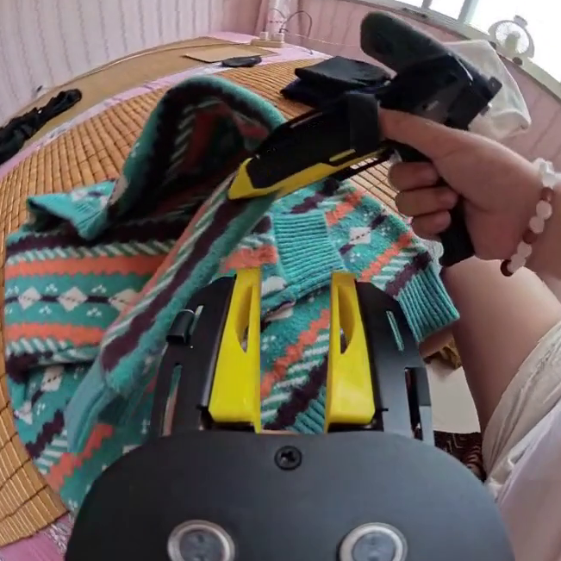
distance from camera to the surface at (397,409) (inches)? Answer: 2.4 inches from the camera.
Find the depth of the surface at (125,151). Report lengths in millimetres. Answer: That's 371 millimetres.
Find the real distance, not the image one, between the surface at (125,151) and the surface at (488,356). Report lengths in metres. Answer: Around 0.666 metres, point to point.
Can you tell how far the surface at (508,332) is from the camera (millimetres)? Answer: Close to 204 millimetres.
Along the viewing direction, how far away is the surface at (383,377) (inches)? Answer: The depth is 2.7 inches.
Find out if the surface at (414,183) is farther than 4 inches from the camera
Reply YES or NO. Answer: YES
